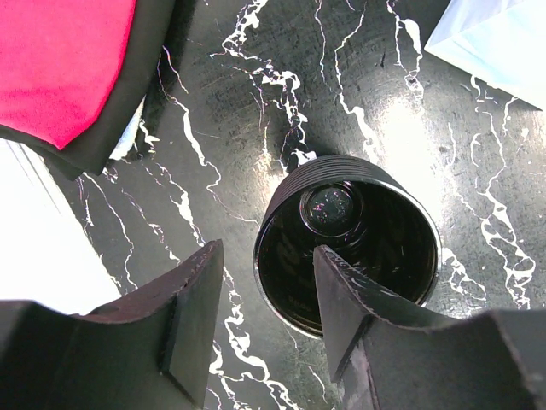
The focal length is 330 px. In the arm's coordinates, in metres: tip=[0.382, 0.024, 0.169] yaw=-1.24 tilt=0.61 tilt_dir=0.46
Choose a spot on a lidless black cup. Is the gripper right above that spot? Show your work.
Lidless black cup: at (339, 202)
Where the gripper would land: (287, 184)
Error right in the image ≈ 0.043 m
Error up in the image ≈ -0.004 m
Image right, in the arm's axes = (cos(yaw), sin(yaw)) = (cos(-1.24), sin(-1.24)) = (0.325, -0.946)
Image up, in the arm's axes = (-sin(yaw), cos(yaw)) = (0.946, 0.325)
Move = error right * image right + error up * image up = 0.043 * (0.325, -0.946) + (-0.004) * (0.946, 0.325) = (0.010, -0.042) m
New position = tip + move = (0.382, 0.024) + (0.010, -0.042) = (0.392, -0.018) m
Length of the move = sqrt(0.010^2 + (-0.042)^2) = 0.043 m
Lined up (within 0.02 m)? 0.043 >= 0.02, so no
